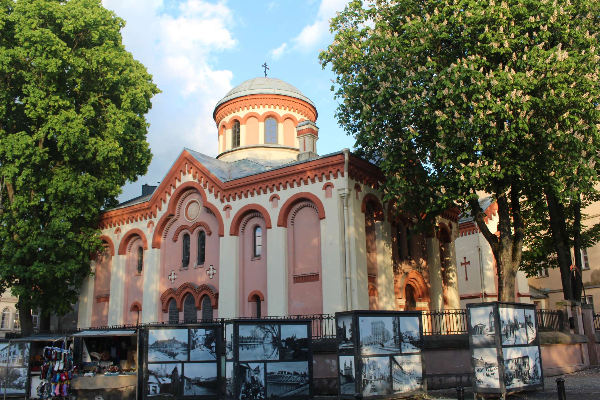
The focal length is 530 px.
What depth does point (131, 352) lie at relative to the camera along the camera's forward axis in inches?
642

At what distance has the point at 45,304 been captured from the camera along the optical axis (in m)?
24.8

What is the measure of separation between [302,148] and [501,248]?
32.4ft

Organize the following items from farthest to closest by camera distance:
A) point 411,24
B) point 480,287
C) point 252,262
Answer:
point 480,287 > point 252,262 > point 411,24

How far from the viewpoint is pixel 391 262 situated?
21312mm

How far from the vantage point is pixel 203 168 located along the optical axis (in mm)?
23828

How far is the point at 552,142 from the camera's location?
15578 millimetres

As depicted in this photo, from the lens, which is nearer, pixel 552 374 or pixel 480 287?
pixel 552 374

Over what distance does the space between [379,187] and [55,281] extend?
51.6ft

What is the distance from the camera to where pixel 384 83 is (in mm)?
17422

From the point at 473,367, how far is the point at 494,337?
0.90 metres

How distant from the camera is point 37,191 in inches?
954

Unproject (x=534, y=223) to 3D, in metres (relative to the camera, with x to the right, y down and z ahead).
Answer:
(11.63, 1.16, 26.12)

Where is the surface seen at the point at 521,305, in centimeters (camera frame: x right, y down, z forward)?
(560, 266, 1331)

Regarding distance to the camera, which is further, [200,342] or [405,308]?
[405,308]

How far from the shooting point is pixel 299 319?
1338 centimetres

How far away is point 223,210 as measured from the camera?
22891mm

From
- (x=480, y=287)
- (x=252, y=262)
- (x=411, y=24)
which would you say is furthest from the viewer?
(x=480, y=287)

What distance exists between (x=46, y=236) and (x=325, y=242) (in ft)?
42.4

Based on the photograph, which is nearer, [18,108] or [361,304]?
[361,304]

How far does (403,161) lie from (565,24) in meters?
6.30

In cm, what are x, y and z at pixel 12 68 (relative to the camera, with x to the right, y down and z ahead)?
(-1232, -563, 2258)

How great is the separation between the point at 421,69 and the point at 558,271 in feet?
87.4
